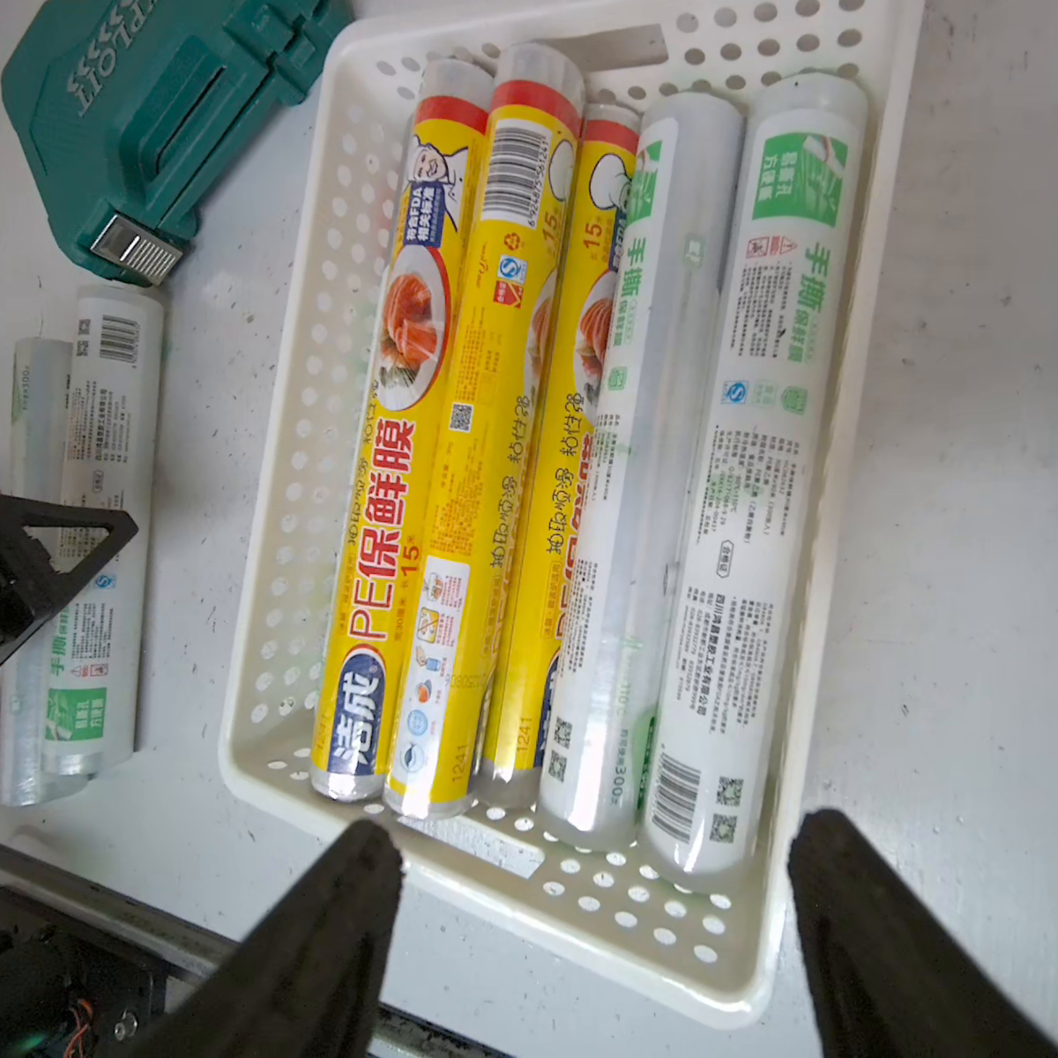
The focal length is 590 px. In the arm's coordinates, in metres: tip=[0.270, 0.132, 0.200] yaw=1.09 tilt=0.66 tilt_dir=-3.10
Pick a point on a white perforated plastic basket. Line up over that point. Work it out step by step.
White perforated plastic basket: at (689, 949)
Spot straight below the gripper: (713, 697)
Gap right in the picture ≈ -0.007 m
Gap up in the picture ≈ -0.079 m
Picture right, in the arm's axes = (cos(yaw), sin(yaw)) = (cos(1.09), sin(1.09)) = (0.462, 0.887)
Picture up, in the arm's axes = (-sin(yaw), cos(yaw)) = (-0.887, 0.462)
Move = gap right · picture right + gap up · picture up = -0.007 · (0.462, 0.887) + (-0.079) · (-0.887, 0.462) = (0.067, -0.043) m
Goal = tip + move = (0.270, 0.132) + (0.067, -0.043) = (0.337, 0.089) m
Length of the move = √(0.067² + (-0.043)²) = 0.080 m
Lined up before moving (within 0.02 m)? 0.080 ≥ 0.02, so no
